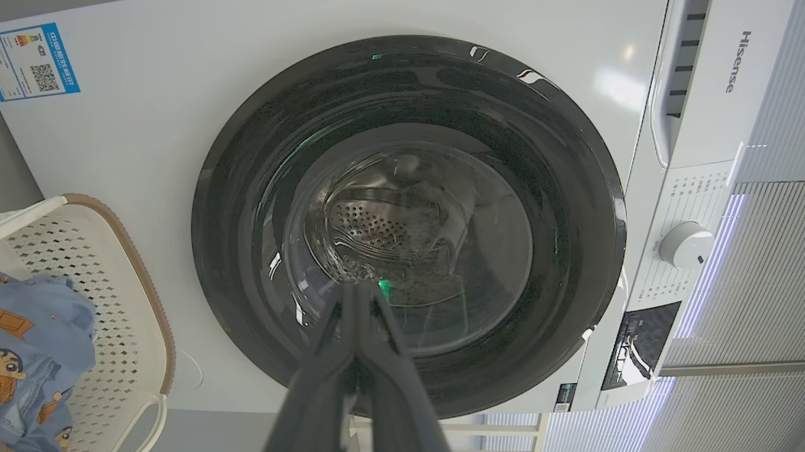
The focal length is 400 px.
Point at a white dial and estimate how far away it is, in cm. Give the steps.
Location: (687, 245)
Opposite edges: (672, 265), (700, 224)
Span in pixels = √((700 − 672)² + (265 − 224)²) = 50 px
True span ≈ 5.2 cm
Distance from the camera = focal length × true span / span in pixels = 400 × 5.2 / 50 = 41.6 cm
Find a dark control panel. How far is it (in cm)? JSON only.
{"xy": [640, 344], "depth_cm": 52.4}
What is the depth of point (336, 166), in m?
0.43
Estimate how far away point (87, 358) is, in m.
0.43
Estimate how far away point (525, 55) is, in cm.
34.7
